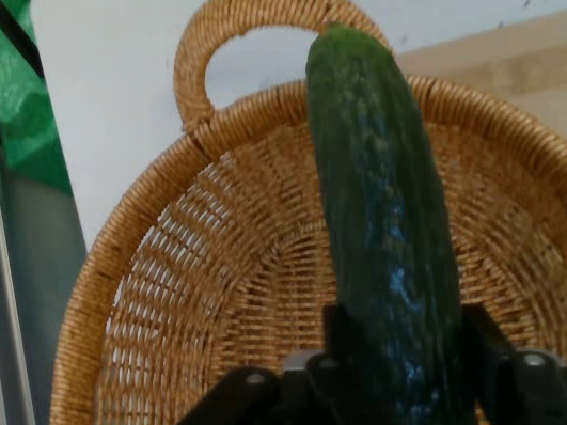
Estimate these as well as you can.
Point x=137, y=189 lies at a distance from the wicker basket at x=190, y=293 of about 66 millimeters.
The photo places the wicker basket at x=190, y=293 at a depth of 356 millimeters.
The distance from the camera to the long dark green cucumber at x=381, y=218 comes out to 162 millimeters.
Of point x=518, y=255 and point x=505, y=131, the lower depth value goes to point x=505, y=131.
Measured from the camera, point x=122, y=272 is 338 millimeters away.
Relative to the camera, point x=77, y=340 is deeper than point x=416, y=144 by 150 millimeters.
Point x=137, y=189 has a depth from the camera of 331 millimeters.
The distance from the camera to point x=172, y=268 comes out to 351 millimeters.
